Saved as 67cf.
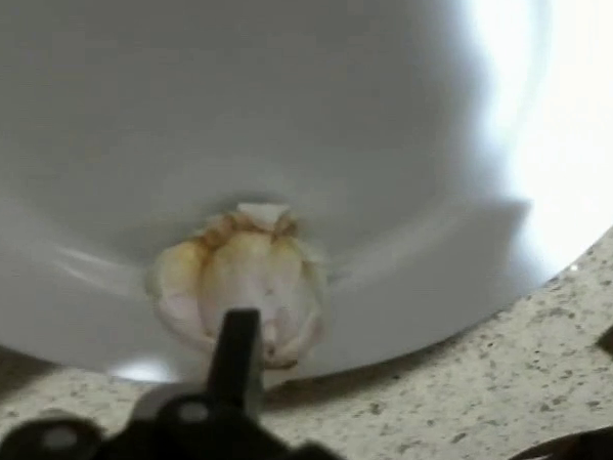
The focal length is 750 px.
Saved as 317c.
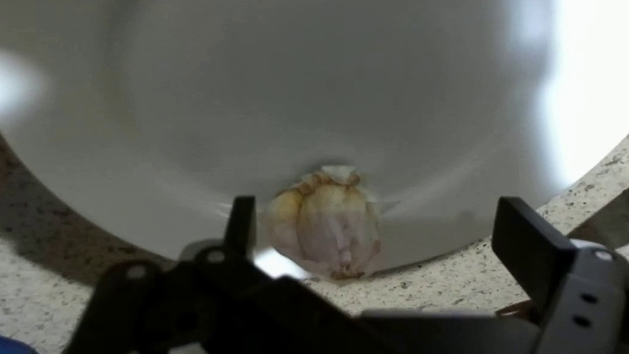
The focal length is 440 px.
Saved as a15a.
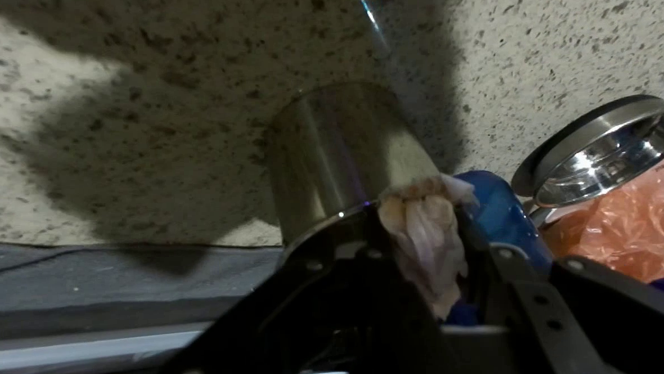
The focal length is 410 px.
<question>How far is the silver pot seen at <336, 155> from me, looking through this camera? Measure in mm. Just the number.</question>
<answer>183</answer>
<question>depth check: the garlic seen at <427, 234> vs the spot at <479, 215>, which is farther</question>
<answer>spot at <479, 215></answer>
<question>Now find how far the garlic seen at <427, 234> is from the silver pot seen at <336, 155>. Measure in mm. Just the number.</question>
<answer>58</answer>
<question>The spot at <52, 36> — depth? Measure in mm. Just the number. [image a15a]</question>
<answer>157</answer>
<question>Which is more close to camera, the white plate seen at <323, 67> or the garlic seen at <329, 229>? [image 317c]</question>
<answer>white plate</answer>
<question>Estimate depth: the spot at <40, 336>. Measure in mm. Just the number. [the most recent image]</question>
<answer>274</answer>
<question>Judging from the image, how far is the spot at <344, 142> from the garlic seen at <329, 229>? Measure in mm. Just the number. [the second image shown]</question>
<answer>36</answer>
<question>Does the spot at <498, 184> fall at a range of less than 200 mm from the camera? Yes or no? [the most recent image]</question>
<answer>No.</answer>
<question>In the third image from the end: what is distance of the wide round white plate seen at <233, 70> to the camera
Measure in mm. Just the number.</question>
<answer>182</answer>
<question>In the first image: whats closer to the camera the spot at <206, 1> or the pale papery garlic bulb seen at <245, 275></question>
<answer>spot at <206, 1></answer>
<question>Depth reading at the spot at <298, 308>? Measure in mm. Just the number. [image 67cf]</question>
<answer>207</answer>
